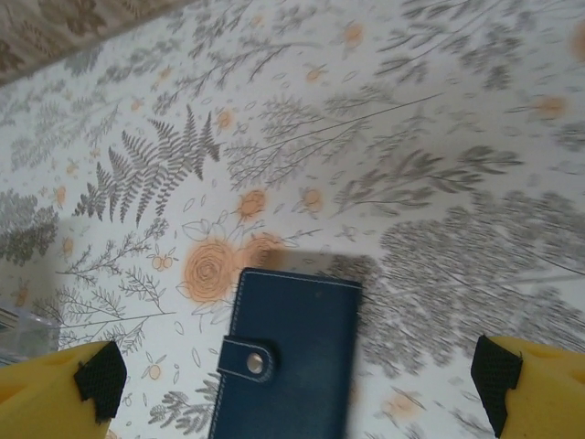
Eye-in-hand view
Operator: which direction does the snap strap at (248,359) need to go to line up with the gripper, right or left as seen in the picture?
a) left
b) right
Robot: b
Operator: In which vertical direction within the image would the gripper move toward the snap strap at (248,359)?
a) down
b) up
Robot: a
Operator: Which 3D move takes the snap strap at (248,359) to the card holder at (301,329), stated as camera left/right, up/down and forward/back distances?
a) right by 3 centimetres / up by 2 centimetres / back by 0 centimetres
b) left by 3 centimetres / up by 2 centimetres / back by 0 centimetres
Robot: a
